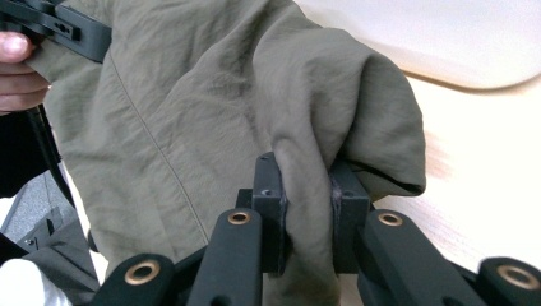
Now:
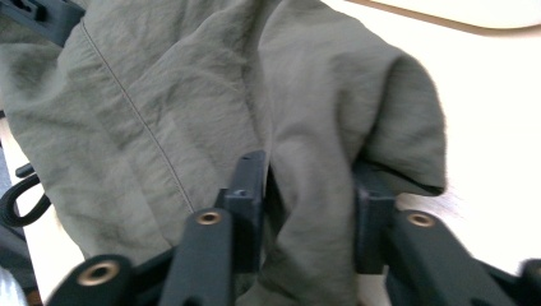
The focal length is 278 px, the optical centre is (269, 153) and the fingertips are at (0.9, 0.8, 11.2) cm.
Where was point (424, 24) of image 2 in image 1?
[425, 85]
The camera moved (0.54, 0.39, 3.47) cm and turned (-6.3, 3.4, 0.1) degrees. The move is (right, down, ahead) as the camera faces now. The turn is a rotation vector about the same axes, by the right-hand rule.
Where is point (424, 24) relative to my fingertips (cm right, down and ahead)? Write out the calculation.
In image 1: (425, 85)
Lens distortion: small
Corrected for the turn = (425, 85) rotated by (6.3, -3.4, -0.1) degrees = (409, 54)
Parallax in y = 54 − 24 = 30 px
Pixels from centre = 54 − 153 = -99 px
Depth = (focal length × move down − pixels from centre × move ahead) ÷ parallax = (278 × 0.39 − (-99) × 3.47) ÷ 30 = (108.42 − (-343.53)) ÷ 30 = 451.95 ÷ 30 = 15.1 cm
Right of the camera = (x − centre x) × depth ÷ focal length = (424 − 269) × 15.1 ÷ 278 = 8.4 cm
Down from the camera = (y − centre y) × depth ÷ focal length = (24 − 153) × 15.1 ÷ 278 = -7.0 cm
From the fingertips = (right, down, depth) − fingertips = (8.4, -7.0, 15.1) − (0.9, 0.8, 11.2) = (7.5, -7.8, 3.9) cm
Between the fingers? no
